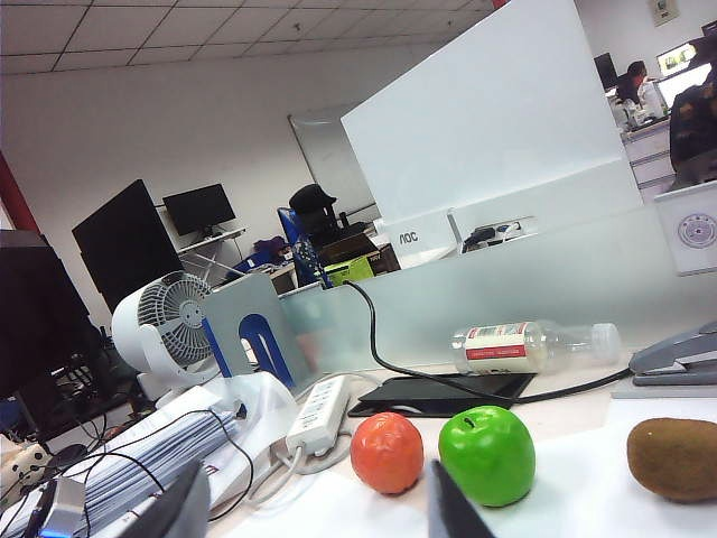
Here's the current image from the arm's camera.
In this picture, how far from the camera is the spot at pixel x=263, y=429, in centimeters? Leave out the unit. 70.0
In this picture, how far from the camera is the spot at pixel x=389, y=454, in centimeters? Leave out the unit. 49.4
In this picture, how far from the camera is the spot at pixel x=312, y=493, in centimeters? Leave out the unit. 58.6
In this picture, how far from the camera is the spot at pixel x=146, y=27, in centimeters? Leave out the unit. 378.6
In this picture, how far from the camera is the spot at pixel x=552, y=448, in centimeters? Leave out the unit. 48.4
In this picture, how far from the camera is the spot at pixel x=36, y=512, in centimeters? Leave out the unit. 38.1
